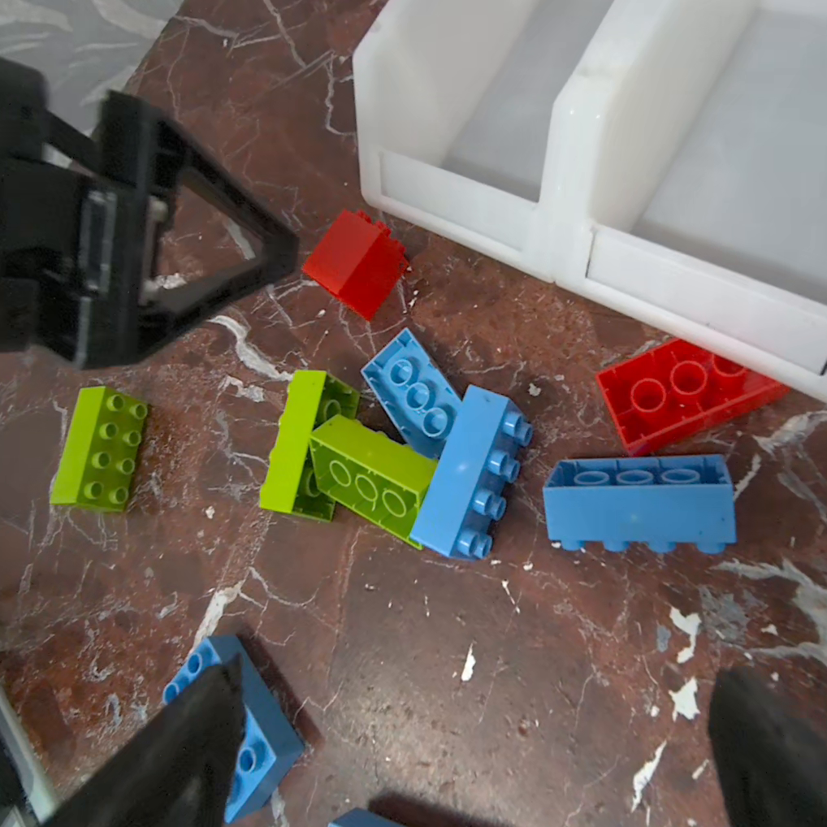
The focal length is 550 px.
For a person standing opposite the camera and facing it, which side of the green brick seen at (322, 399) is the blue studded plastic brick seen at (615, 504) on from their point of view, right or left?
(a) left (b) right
a
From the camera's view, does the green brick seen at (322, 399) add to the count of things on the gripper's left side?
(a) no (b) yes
b
